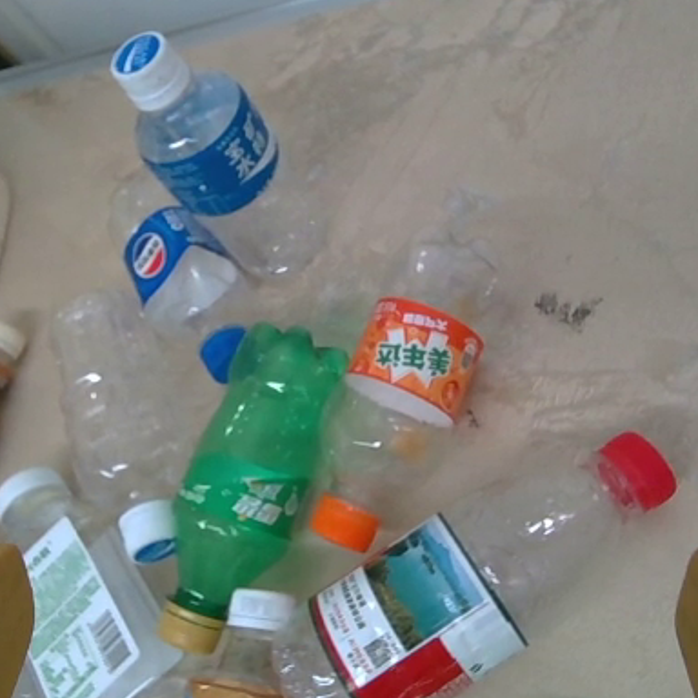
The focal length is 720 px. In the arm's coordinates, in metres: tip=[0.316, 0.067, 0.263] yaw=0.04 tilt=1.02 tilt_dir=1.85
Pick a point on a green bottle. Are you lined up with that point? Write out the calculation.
Green bottle: pixel (257, 453)
Going straight down, the gripper lands at: (575, 675)
Error right in the picture ≈ -0.128 m
Error up in the picture ≈ 0.095 m
Picture right, in the arm's axes = (cos(yaw), sin(yaw)) = (cos(0.04), sin(0.04)) = (0.999, 0.040)
Picture up, in the arm's axes = (-sin(yaw), cos(yaw)) = (-0.040, 0.999)
Move = error right · picture right + error up · picture up = -0.128 · (0.999, 0.040) + 0.095 · (-0.040, 0.999) = (-0.132, 0.090) m
Goal = tip + move = (0.316, 0.067) + (-0.132, 0.090) = (0.184, 0.157) m
Length of the move = √((-0.132)² + 0.090²) = 0.160 m
Lined up (within 0.02 m)? 0.160 ≥ 0.02, so no
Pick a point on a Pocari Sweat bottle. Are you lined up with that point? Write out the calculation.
Pocari Sweat bottle: pixel (204, 139)
Going straight down, the gripper lands at: (575, 675)
Error right in the picture ≈ -0.129 m
Error up in the picture ≈ 0.230 m
Picture right, in the arm's axes = (cos(yaw), sin(yaw)) = (cos(0.04), sin(0.04)) = (0.999, 0.040)
Picture up, in the arm's axes = (-sin(yaw), cos(yaw)) = (-0.040, 0.999)
Move = error right · picture right + error up · picture up = -0.129 · (0.999, 0.040) + 0.230 · (-0.040, 0.999) = (-0.138, 0.225) m
Goal = tip + move = (0.316, 0.067) + (-0.138, 0.225) = (0.178, 0.292) m
Length of the move = √((-0.138)² + 0.225²) = 0.264 m
Lined up (within 0.02 m)? 0.264 ≥ 0.02, so no
